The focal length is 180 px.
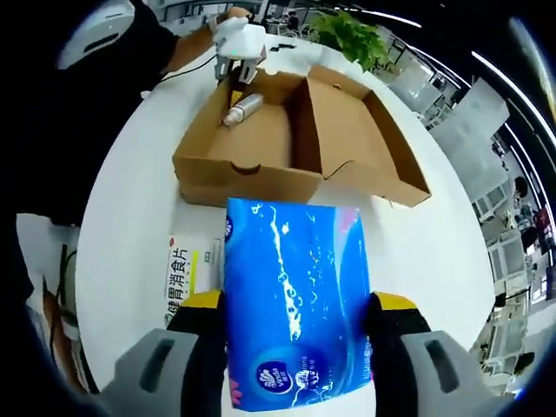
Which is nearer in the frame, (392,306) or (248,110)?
(392,306)

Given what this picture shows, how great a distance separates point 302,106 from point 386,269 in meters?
0.324

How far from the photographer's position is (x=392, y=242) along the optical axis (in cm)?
28.3

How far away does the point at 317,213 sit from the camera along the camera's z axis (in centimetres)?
11.1

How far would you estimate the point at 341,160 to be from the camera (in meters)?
0.208

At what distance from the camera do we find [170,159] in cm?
24.7

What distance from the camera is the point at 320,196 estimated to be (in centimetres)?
28.6

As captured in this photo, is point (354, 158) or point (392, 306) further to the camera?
point (354, 158)

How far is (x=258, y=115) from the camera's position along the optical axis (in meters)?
0.346

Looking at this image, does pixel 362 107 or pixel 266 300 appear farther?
pixel 362 107

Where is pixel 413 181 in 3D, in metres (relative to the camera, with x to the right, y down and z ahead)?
(0.187, -0.047, 0.232)

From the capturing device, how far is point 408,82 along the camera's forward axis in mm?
1104

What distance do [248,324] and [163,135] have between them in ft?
1.166

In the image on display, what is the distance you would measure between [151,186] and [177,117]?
180mm

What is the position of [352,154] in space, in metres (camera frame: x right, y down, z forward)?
(0.081, -0.076, 0.225)

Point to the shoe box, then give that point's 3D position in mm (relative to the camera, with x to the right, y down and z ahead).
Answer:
[261,148], at (-50, -111, 303)

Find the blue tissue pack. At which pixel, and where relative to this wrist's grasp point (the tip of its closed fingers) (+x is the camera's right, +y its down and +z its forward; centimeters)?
(294, 304), offset (-1.0, -1.0, -4.6)

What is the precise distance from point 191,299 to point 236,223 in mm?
53

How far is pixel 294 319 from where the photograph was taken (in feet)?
0.253
